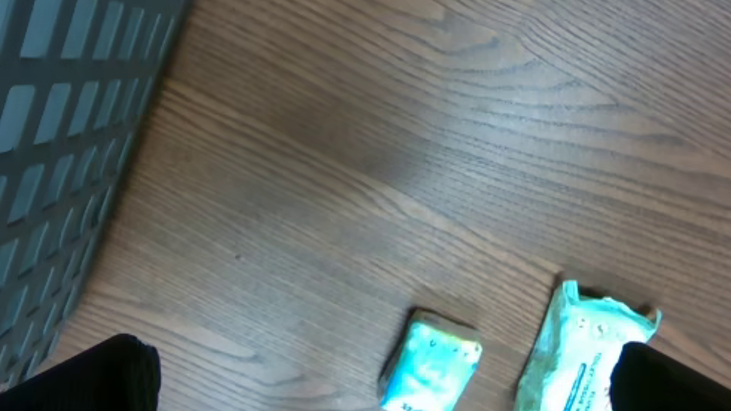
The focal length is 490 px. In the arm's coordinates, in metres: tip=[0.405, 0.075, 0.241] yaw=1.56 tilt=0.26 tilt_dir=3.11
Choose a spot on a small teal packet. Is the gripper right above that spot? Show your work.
Small teal packet: pixel (432, 364)
Where the gripper would land: (376, 172)
Error right in the picture ≈ 0.040 m
Error up in the picture ≈ -0.131 m
Picture right, in the arm's axes = (cos(yaw), sin(yaw)) = (cos(1.56), sin(1.56)) = (0.011, 1.000)
Picture up, in the arm's axes = (-sin(yaw), cos(yaw)) = (-1.000, 0.011)
Move = error right * picture right + error up * picture up = 0.040 * (0.011, 1.000) + (-0.131) * (-1.000, 0.011) = (0.131, 0.039) m
New position = tip + move = (0.405, 0.075) + (0.131, 0.039) = (0.536, 0.114) m
Length of the move = sqrt(0.131^2 + 0.039^2) = 0.137 m
Lined up (within 0.02 m)? 0.137 >= 0.02, so no
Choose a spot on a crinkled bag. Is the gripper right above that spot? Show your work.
Crinkled bag: pixel (588, 328)
Where the gripper would land: (376, 172)
Error right in the picture ≈ 0.149 m
Error up in the picture ≈ -0.104 m
Picture right, in the arm's axes = (cos(yaw), sin(yaw)) = (cos(1.56), sin(1.56)) = (0.011, 1.000)
Picture up, in the arm's axes = (-sin(yaw), cos(yaw)) = (-1.000, 0.011)
Move = error right * picture right + error up * picture up = 0.149 * (0.011, 1.000) + (-0.104) * (-1.000, 0.011) = (0.106, 0.148) m
New position = tip + move = (0.405, 0.075) + (0.106, 0.148) = (0.511, 0.223) m
Length of the move = sqrt(0.106^2 + 0.148^2) = 0.182 m
Lined up (within 0.02 m)? 0.182 >= 0.02, so no
